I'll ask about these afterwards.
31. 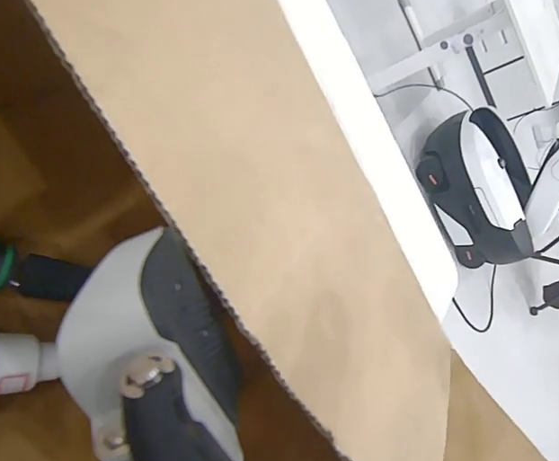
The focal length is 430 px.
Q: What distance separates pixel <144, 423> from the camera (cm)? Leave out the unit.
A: 7.7
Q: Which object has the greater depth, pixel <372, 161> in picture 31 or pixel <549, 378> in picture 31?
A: pixel <549, 378> in picture 31
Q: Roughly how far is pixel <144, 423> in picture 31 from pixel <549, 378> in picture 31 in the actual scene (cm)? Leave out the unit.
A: 317.1
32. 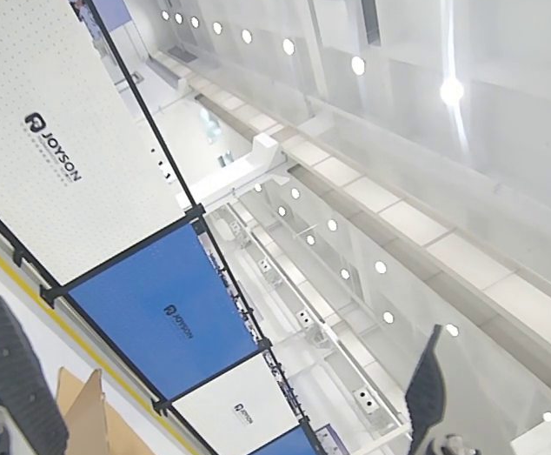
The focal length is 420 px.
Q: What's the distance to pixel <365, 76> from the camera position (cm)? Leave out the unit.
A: 859.3
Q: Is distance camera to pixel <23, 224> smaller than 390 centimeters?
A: yep
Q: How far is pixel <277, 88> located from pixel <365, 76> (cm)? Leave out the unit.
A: 269.9
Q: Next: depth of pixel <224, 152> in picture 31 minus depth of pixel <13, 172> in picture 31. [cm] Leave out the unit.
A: -12.7
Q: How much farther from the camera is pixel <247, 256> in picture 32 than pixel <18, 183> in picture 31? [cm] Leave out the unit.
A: 958.7
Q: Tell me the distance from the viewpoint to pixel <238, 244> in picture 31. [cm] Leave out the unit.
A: 12.6
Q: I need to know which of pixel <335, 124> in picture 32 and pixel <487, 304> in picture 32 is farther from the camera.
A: pixel <335, 124> in picture 32
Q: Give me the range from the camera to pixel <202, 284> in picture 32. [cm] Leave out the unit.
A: 303.1
